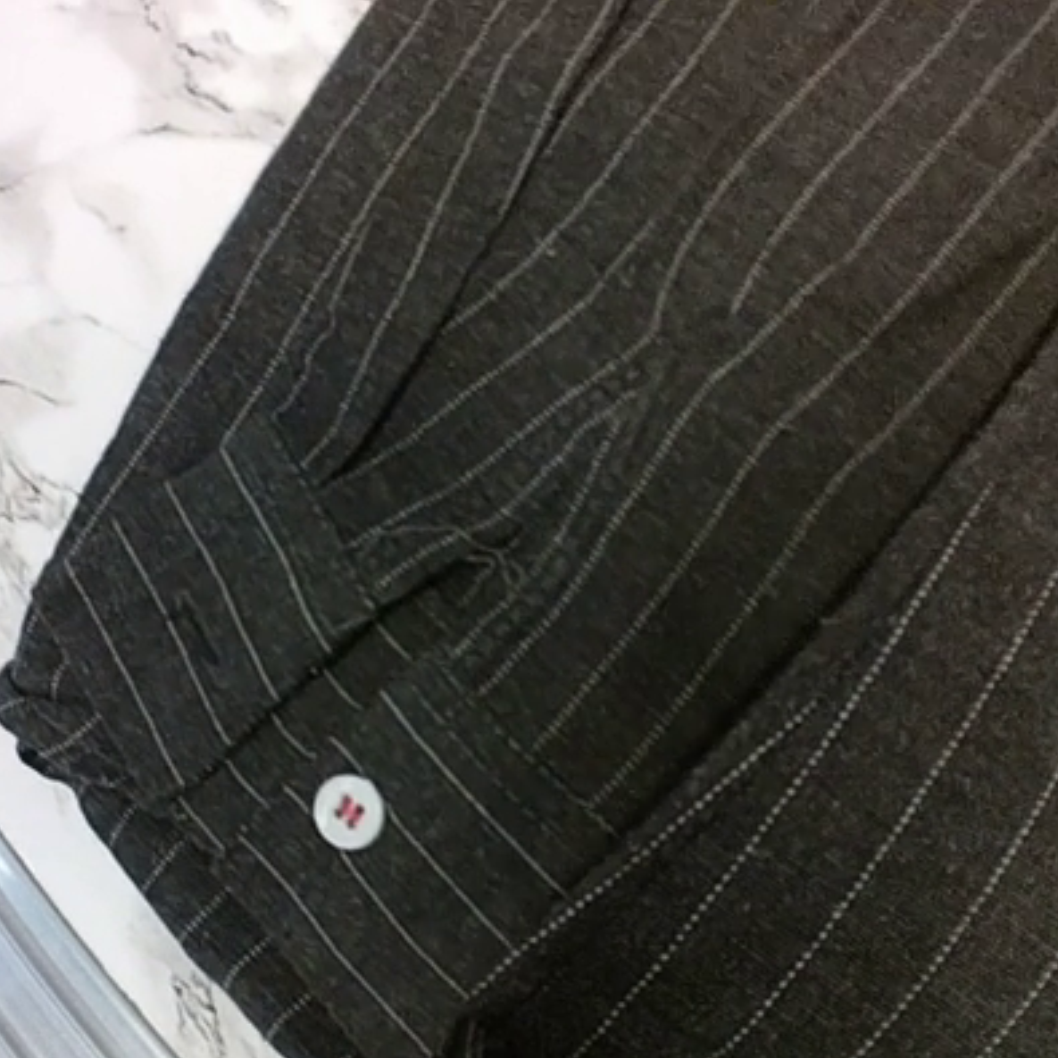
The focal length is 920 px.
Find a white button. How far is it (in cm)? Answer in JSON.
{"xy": [346, 804], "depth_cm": 13.9}
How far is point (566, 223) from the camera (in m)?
0.14
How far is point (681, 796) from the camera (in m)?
0.12
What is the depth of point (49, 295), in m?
0.19
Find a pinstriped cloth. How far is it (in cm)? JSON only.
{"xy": [705, 443], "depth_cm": 12.3}
